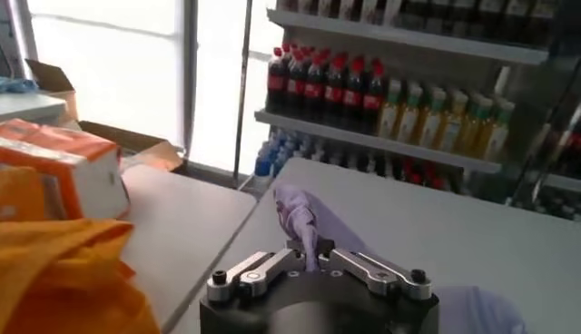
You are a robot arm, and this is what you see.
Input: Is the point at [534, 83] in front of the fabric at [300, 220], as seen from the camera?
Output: Nope
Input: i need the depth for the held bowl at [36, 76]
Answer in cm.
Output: Not in the image
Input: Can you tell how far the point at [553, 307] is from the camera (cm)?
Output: 33.3
